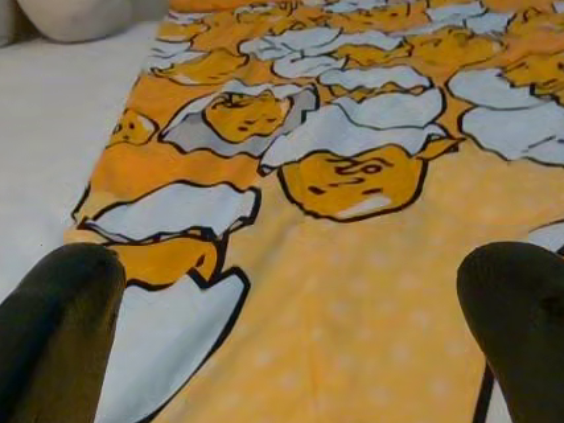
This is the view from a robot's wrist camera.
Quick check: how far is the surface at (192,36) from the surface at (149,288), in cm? 69 centimetres or so.
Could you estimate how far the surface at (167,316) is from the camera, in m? It's roughly 0.33 metres from the lens.
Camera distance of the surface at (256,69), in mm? Roughly 750 millimetres.
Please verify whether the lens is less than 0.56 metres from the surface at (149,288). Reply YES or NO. YES.
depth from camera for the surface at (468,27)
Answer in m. It's 0.84 metres away.
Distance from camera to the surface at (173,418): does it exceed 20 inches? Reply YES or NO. NO.
